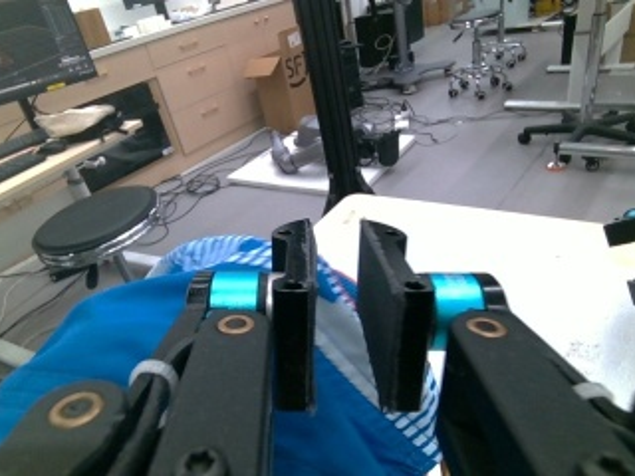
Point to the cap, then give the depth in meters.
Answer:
[122,348], 0.112 meters

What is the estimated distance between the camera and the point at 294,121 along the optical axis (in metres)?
2.83

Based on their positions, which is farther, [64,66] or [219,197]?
[219,197]

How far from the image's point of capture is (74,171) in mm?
1684

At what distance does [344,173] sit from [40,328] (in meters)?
1.33

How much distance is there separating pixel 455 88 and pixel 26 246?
273.6 centimetres

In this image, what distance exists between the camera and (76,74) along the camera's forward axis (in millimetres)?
1577

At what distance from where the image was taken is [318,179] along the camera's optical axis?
7.317ft

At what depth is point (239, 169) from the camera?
8.627 ft

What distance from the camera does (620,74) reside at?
2.70 m

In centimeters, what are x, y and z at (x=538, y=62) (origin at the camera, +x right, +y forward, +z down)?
(163.4, 326.3, -130.2)

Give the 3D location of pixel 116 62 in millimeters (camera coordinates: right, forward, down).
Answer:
(-1124, 2332, -981)

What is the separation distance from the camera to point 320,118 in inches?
53.45

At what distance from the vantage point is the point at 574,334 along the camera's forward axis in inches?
15.76

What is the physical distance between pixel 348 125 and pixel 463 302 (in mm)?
1330

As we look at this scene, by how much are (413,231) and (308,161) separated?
1.82m

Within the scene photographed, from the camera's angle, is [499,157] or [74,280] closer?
[74,280]

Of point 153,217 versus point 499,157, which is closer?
point 153,217
